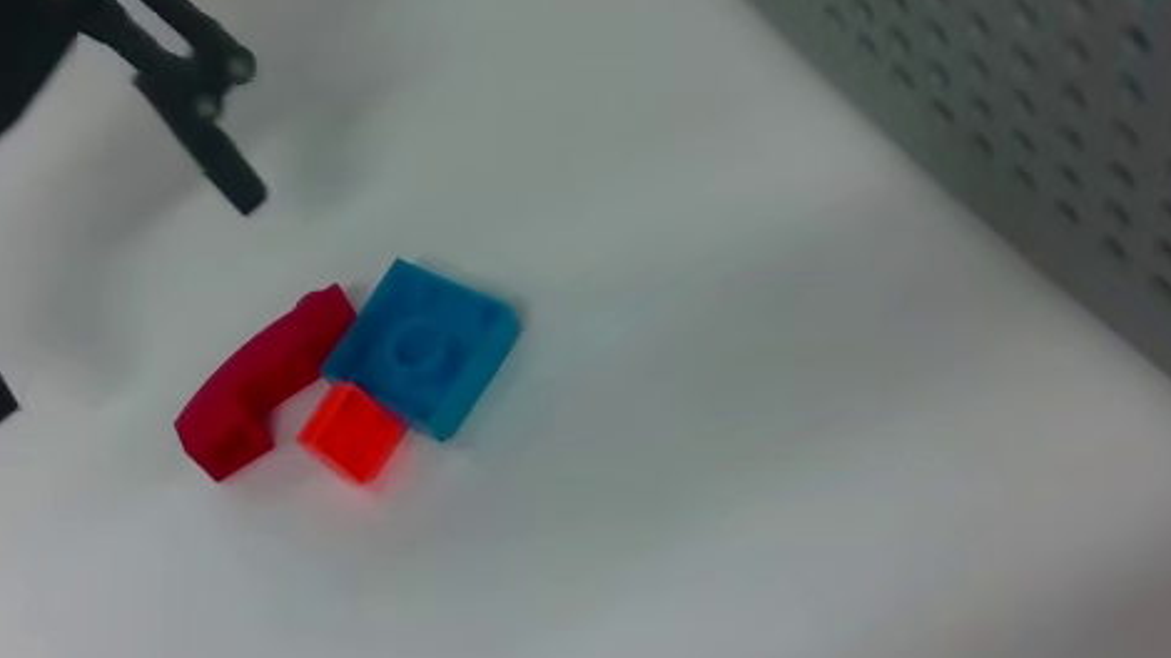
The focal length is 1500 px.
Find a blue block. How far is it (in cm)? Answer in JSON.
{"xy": [427, 345], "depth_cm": 32.7}
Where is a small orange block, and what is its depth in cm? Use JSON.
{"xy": [355, 432], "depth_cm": 32.2}
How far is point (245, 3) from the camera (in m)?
0.411
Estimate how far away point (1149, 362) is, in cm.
27.7
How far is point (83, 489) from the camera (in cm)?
35.4
